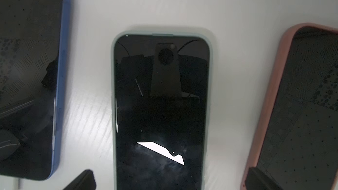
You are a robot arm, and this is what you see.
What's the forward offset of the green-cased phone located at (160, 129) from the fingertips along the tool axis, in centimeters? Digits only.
3.8
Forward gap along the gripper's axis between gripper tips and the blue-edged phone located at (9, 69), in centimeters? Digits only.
4.9
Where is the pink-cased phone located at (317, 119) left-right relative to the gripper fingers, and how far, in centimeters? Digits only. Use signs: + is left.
-11.8
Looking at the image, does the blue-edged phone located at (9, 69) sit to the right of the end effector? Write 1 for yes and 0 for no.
0
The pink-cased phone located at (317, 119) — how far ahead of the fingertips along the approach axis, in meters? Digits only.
0.044
